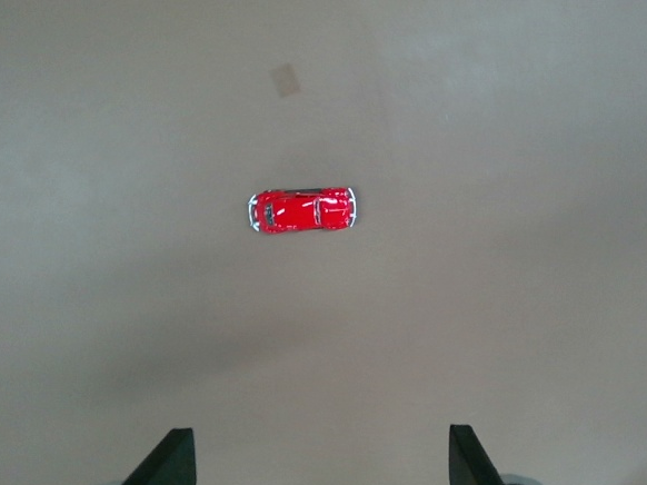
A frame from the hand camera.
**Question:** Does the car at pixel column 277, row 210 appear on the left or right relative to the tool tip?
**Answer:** Left for the car at pixel column 277, row 210.

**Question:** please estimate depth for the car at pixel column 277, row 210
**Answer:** Depth: 465 millimeters.

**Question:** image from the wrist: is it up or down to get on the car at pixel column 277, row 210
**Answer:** Needs to go up.

